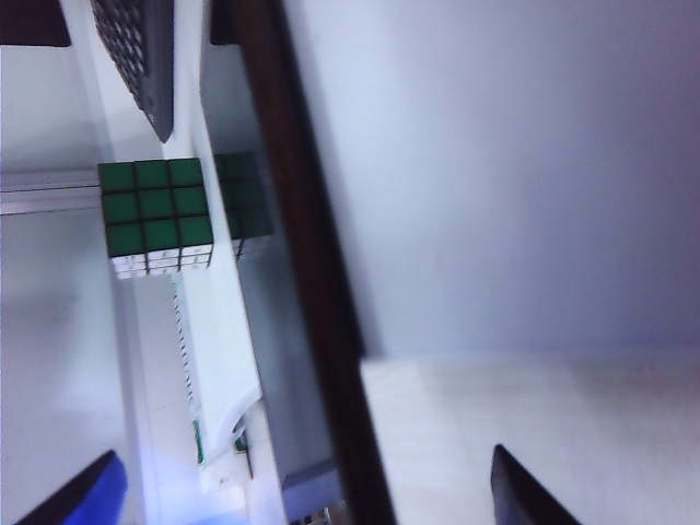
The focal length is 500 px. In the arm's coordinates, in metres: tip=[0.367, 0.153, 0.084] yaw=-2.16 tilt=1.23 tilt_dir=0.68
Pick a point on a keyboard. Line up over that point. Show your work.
Keyboard: at (135, 27)
Going straight down, the gripper lands at: (605, 395)
Error right in the image ~ -0.353 m
Error up in the image ~ 0.130 m
Image right, in the arm's axes = (cos(yaw), sin(yaw)) = (cos(-2.16), sin(-2.16)) = (-0.556, -0.831)
Image up, in the arm's axes = (-sin(yaw), cos(yaw)) = (0.831, -0.556)
Move = error right * image right + error up * image up = -0.353 * (-0.556, -0.831) + 0.130 * (0.831, -0.556) = (0.304, 0.221) m
Target = tip + move = (0.367, 0.153) + (0.304, 0.221) = (0.671, 0.374) m
Distance to move = sqrt(0.304**2 + 0.221**2) = 0.376 m
Lined up already (within 0.02 m)? 0.376 >= 0.02, so no
